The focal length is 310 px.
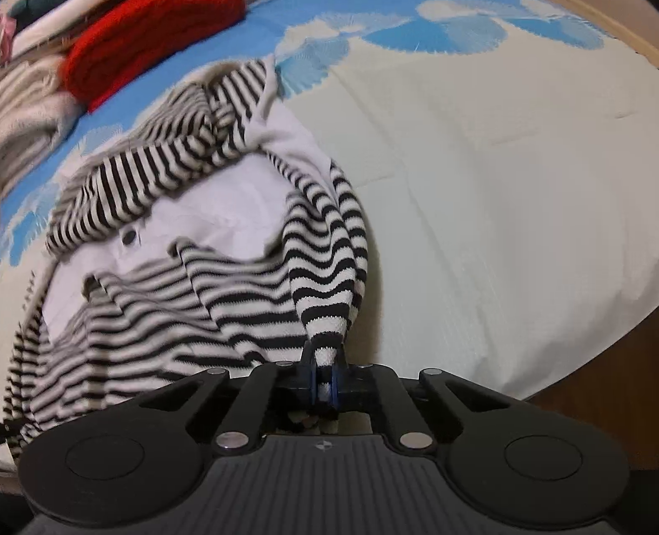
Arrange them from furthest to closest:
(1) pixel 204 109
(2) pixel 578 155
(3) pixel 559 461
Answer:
(1) pixel 204 109
(2) pixel 578 155
(3) pixel 559 461

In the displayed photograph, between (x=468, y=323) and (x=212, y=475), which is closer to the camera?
(x=212, y=475)

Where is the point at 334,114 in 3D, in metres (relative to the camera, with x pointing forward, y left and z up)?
(0.304, -0.006, 0.163)

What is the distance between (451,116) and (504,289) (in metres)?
0.183

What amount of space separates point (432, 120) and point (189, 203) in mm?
248

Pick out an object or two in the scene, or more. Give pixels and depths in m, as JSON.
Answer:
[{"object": "red knit", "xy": [153, 43], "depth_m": 0.596}]

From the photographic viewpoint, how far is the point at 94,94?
629 millimetres

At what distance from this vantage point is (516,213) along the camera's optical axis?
204 mm

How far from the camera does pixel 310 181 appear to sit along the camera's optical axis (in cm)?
21.8

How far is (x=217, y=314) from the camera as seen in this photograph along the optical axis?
17.2 centimetres

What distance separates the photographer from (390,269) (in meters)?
0.208

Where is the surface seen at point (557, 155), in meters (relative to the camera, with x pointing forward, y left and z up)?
(0.218, -0.210, 0.105)

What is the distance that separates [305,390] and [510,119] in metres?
0.311

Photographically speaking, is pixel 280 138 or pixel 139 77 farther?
pixel 139 77

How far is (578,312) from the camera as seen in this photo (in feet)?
0.526

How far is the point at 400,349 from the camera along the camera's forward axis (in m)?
0.182

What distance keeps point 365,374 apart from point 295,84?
384mm

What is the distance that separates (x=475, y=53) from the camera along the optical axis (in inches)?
12.66
